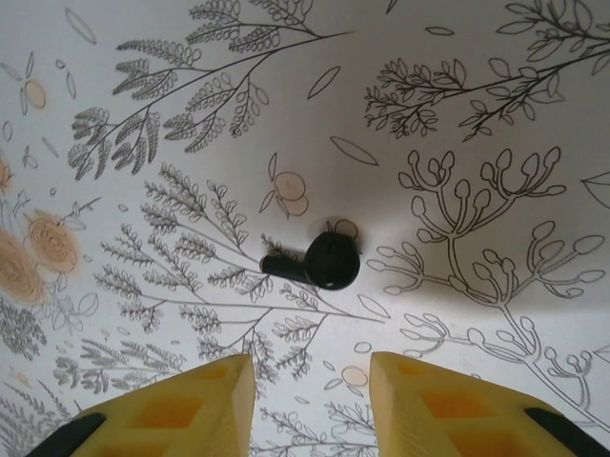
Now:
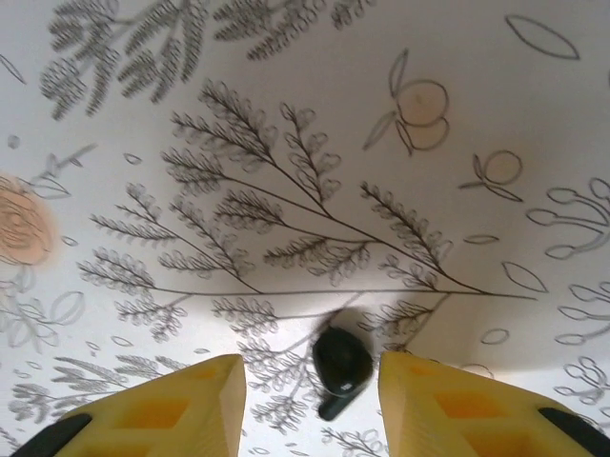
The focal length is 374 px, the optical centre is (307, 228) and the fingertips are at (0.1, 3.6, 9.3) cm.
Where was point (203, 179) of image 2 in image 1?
[166, 224]
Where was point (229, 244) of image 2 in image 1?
[185, 268]
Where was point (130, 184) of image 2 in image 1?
[123, 224]
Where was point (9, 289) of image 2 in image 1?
[51, 288]
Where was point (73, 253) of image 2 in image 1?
[90, 267]
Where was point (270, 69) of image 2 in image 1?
[198, 159]
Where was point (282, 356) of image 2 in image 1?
[227, 350]
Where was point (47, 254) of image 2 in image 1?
[74, 266]
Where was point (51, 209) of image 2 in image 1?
[76, 237]
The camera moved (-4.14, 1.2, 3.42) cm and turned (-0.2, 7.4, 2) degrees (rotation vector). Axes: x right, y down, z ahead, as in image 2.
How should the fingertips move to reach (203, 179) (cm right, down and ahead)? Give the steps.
Match in image 1: (166, 224)
Lens distortion: small
Corrected for the turn = (166, 224) rotated by (0.2, -7.4, -2) degrees = (108, 229)
Parallax in x = 108 − 203 = -95 px
Pixels from centre = 108 − 307 = -199 px
Depth = (focal length × move right − pixels from centre × move ahead) / parallax = (374 × (-4.14) − (-199) × 3.42) / (-95) = (-1548.36 − (-680.58)) / (-95) = -867.78 / (-95) = 9.1 cm
Right of the camera = (x − centre x) × depth / focal length = (203 − 307) × 9.1 / 374 = -2.5 cm
Down from the camera = (y − centre y) × depth / focal length = (179 − 228) × 9.1 / 374 = -1.2 cm
Offset = (right, down, depth) − fingertips = (-2.5, -1.2, 9.1) − (0.1, 3.6, 9.3) = (-2.6, -4.8, -0.2) cm
Between the fingers? no
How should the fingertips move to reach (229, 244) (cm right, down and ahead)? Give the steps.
Match in image 1: (185, 268)
Lens distortion: small
Corrected for the turn = (185, 268) rotated by (0.2, -7.4, -2) degrees = (131, 274)
Parallax in x = 131 − 229 = -98 px
Pixels from centre = 131 − 307 = -176 px
Depth = (focal length × move right − pixels from centre × move ahead) / parallax = (374 × (-4.14) − (-176) × 3.42) / (-98) = (-1548.36 − (-601.92)) / (-98) = -946.44 / (-98) = 9.7 cm
Right of the camera = (x − centre x) × depth / focal length = (229 − 307) × 9.7 / 374 = -2.0 cm
Down from the camera = (y − centre y) × depth / focal length = (244 − 228) × 9.7 / 374 = 0.4 cm
Offset = (right, down, depth) − fingertips = (-2.0, 0.4, 9.7) − (0.1, 3.6, 9.3) = (-2.1, -3.2, 0.4) cm
Between the fingers? no
